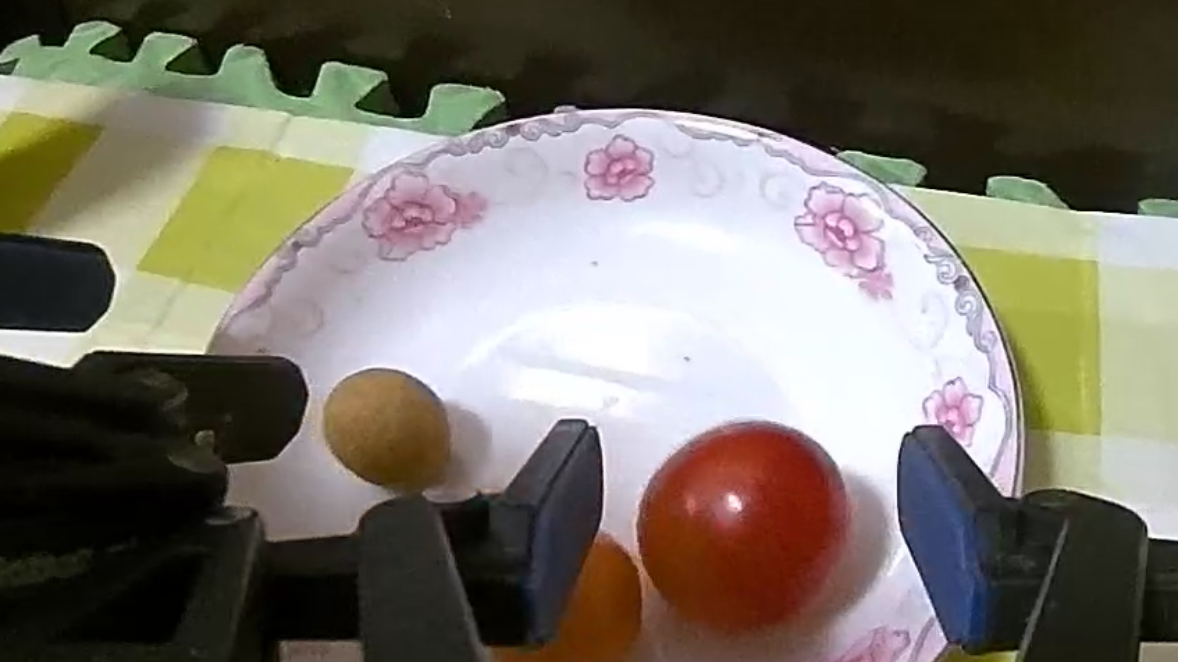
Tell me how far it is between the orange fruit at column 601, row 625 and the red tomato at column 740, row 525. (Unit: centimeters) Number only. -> 3
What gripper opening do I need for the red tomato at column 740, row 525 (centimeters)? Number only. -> 4
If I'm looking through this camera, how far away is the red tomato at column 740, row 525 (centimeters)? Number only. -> 18
